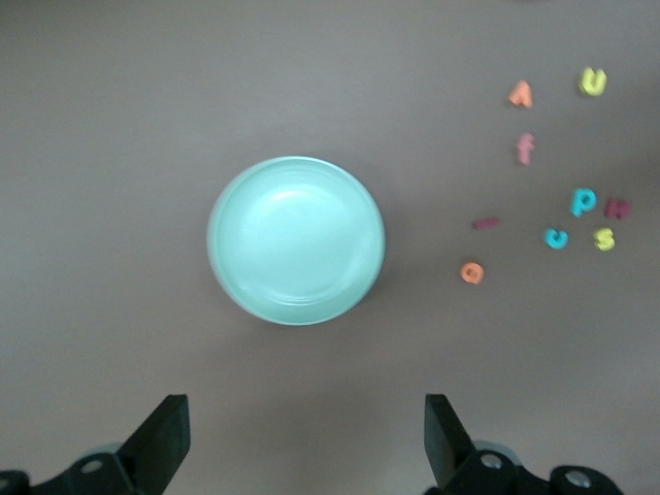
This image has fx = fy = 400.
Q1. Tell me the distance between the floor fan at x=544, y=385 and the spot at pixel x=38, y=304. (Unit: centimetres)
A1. not found

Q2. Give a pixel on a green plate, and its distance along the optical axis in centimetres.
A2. x=296, y=240, 47.8 cm

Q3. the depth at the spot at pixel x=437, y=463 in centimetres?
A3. 12.8 cm

